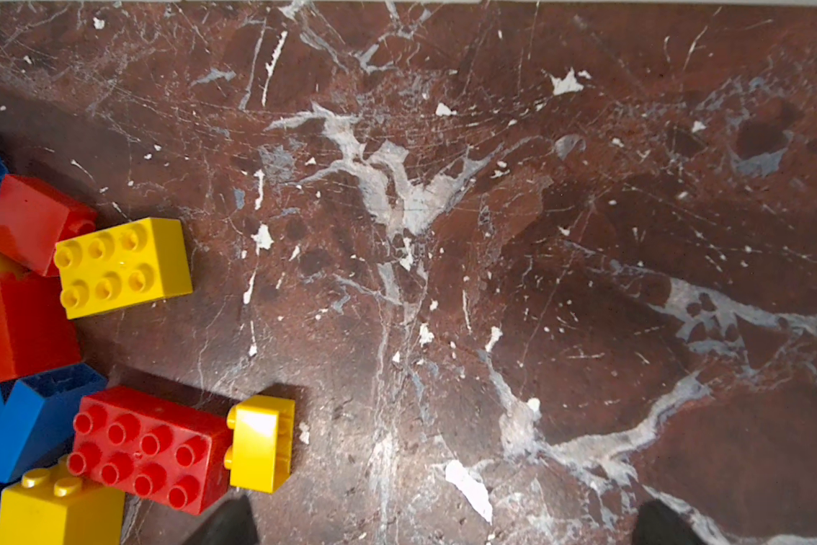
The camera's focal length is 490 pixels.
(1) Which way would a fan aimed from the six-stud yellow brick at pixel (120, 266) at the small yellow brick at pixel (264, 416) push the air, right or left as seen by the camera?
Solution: Right
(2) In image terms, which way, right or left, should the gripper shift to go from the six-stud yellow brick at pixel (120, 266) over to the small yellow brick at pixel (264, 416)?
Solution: Right
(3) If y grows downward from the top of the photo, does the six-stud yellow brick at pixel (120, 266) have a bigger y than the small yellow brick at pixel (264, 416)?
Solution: No
